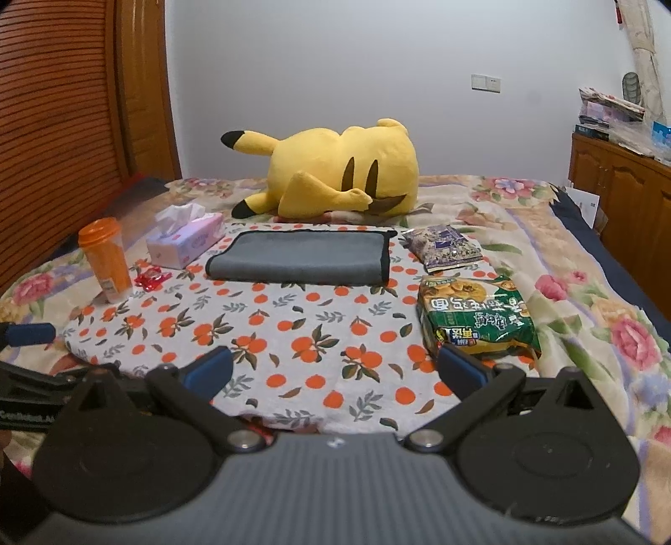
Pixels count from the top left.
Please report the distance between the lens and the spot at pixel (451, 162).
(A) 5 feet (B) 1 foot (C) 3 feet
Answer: A
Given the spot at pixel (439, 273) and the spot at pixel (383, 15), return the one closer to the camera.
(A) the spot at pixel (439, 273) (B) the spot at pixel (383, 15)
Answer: A
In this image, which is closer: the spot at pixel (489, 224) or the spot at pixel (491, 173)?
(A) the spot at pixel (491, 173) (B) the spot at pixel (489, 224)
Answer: B
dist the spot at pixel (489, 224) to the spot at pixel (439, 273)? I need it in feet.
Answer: 1 foot
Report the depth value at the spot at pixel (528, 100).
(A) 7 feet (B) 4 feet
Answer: B
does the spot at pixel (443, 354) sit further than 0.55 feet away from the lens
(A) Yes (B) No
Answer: B
